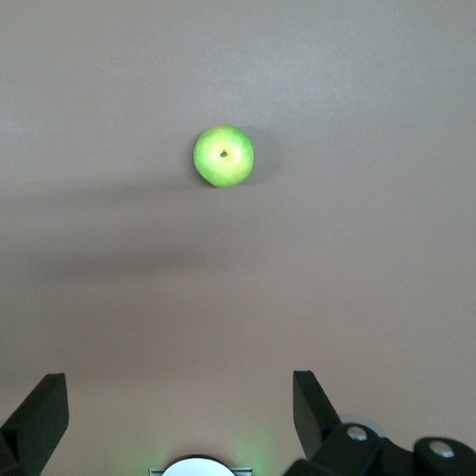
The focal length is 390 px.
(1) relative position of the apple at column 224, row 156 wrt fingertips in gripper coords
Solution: Right: 0.037 metres, up: 0.126 metres, forward: 0.327 metres.
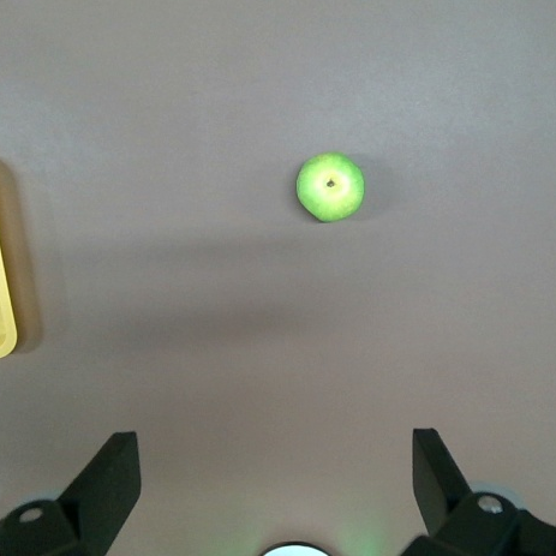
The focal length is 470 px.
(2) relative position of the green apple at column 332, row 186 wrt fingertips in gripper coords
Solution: Right: 0.042 metres, up: 0.110 metres, forward: 0.366 metres.
